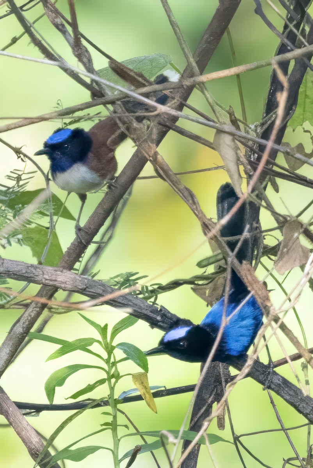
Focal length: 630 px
**how long is the thing, the large green leaf @ <175, 433>**
0.057 m.

